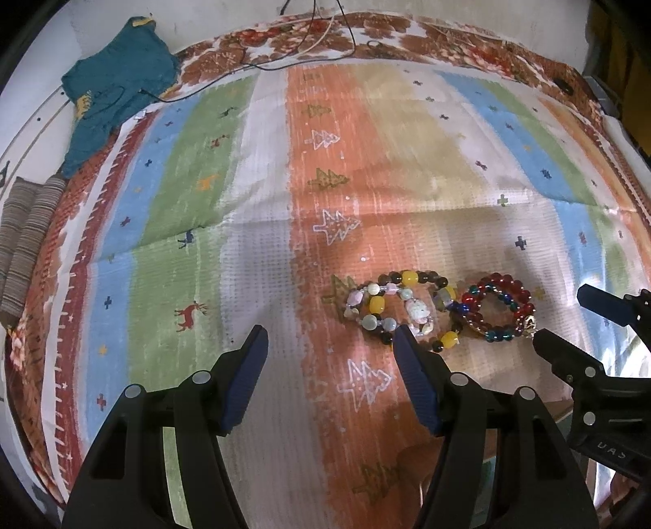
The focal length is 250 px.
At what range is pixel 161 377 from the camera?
16.5 cm

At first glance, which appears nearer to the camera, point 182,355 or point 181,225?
point 182,355

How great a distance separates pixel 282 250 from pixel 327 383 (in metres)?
0.114

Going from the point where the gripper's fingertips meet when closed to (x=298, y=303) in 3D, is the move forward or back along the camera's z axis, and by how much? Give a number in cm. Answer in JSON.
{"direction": "forward", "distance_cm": 6.0}

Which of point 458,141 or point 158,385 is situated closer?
point 158,385

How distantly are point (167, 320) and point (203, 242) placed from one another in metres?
0.080

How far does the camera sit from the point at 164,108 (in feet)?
1.220

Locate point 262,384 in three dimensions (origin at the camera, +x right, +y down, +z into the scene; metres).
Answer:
(-0.049, 0.084, 0.163)

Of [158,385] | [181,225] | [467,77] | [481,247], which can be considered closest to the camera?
[158,385]

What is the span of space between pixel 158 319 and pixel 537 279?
368mm

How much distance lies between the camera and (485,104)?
12.66 inches

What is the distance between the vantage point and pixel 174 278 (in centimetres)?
20.3

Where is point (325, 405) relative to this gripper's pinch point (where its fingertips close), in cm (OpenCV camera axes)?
(-0.3, 6.0, 2.5)

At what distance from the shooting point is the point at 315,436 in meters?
0.144

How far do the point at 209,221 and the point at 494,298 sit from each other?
0.913ft

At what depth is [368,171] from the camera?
0.815 ft

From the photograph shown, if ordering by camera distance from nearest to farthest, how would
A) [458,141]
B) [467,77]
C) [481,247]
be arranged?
[481,247], [458,141], [467,77]

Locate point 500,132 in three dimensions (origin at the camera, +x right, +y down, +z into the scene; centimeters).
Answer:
(27.1, -21.5, 28.4)

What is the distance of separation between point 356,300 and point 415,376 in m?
0.105

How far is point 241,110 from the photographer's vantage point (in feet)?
1.032

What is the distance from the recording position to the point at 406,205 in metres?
0.227

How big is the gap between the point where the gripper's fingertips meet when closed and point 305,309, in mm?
61

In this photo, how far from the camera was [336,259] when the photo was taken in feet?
0.677

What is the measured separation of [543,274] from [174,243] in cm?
38.0

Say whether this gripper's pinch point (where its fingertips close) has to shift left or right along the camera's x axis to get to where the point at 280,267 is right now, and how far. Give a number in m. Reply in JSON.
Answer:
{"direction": "left", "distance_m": 0.040}

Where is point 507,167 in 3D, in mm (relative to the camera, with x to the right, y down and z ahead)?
(234, -133, 248)

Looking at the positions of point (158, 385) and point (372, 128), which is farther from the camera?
point (372, 128)
